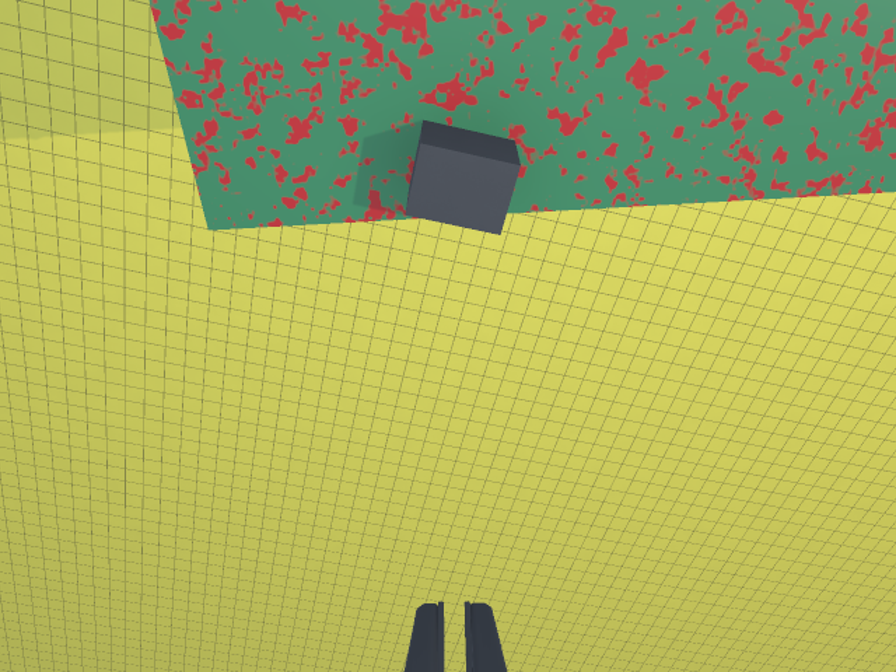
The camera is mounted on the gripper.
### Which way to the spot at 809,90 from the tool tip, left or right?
Right

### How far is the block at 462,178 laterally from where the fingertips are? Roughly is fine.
7 millimetres right

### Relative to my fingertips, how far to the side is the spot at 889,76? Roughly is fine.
175 millimetres right

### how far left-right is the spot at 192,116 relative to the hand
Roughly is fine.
103 millimetres left

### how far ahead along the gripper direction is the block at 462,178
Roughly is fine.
199 millimetres

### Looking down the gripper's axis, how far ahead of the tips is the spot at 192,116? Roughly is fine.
232 millimetres

